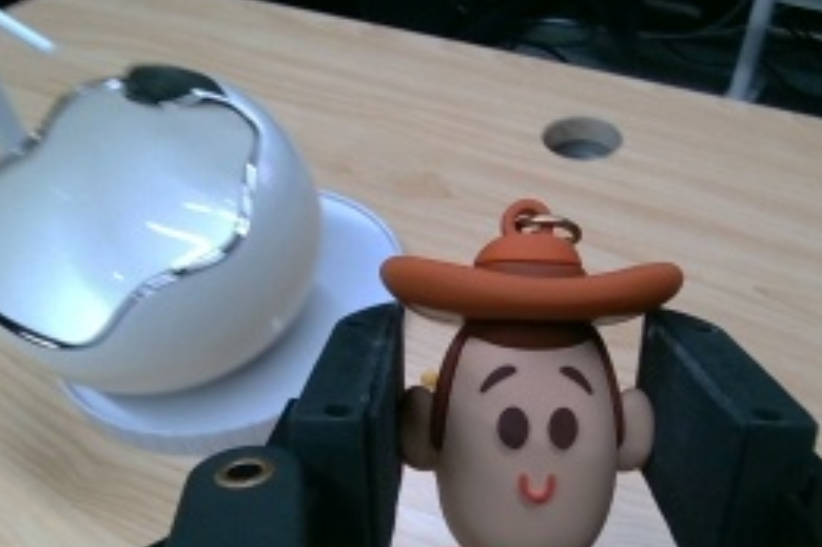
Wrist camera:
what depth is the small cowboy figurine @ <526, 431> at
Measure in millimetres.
It's roughly 87 mm from the lens.
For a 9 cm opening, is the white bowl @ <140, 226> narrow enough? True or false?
false
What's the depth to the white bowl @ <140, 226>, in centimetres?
Estimated at 29.7 cm.
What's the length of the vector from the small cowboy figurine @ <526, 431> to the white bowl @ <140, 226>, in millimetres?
264 mm or so.
